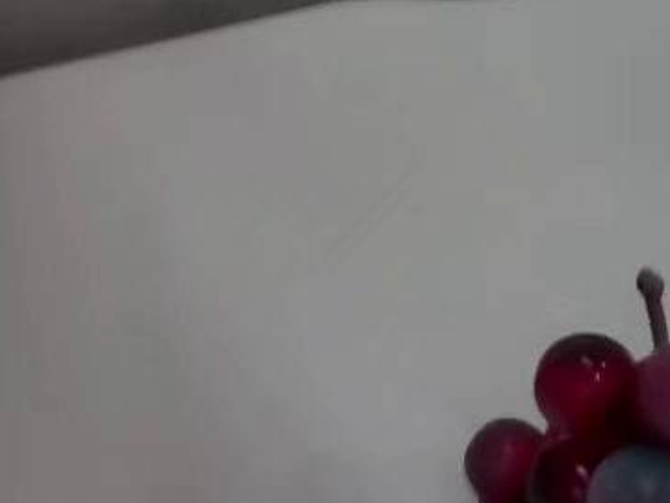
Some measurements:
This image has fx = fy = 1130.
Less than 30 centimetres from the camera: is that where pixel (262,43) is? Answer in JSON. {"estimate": false}
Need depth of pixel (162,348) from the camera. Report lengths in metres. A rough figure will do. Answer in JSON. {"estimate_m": 0.30}
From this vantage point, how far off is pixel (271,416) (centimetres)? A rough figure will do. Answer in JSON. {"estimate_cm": 28}
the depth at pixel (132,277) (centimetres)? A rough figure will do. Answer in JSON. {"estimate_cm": 32}
